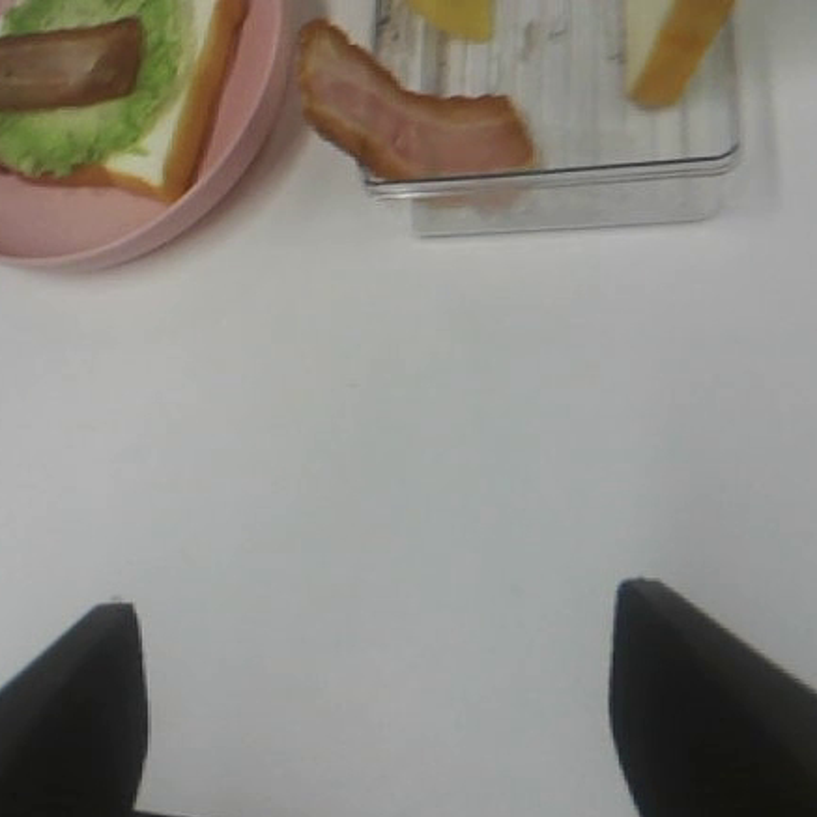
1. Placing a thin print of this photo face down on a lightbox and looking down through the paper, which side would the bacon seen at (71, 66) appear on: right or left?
Right
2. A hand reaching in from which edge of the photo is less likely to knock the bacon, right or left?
Right
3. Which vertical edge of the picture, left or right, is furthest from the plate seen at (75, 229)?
Right
